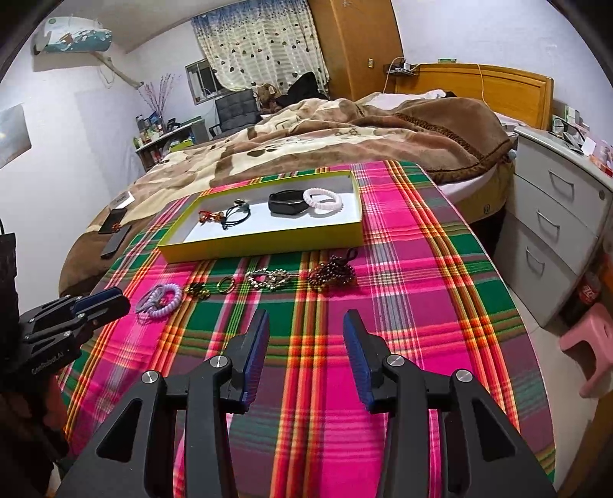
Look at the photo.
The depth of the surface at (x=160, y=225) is 16.8 in.
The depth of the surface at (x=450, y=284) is 7.5 in.
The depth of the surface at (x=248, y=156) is 32.9 in.
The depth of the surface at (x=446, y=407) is 2.3 in.
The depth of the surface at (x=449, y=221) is 10.1 in.
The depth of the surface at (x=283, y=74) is 80.2 in.
